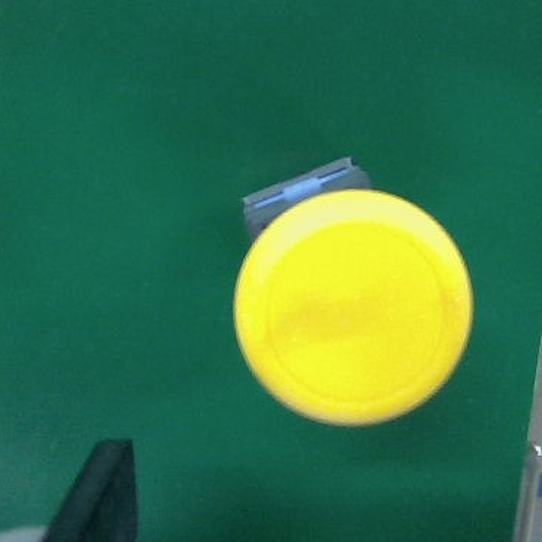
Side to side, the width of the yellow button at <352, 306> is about 50 mm.
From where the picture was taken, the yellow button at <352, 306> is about 139 mm away.
